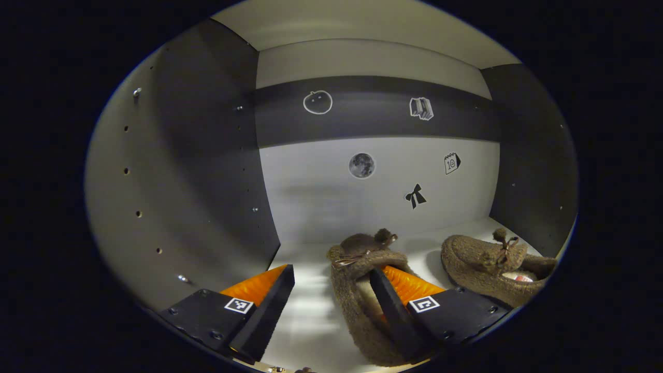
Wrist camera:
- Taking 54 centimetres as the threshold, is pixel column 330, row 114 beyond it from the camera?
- no
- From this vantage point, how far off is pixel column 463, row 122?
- Maybe 20.6 centimetres.
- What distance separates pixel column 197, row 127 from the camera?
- It's 10.5 centimetres away.
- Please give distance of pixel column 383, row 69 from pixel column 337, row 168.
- The distance is about 21.3 centimetres.
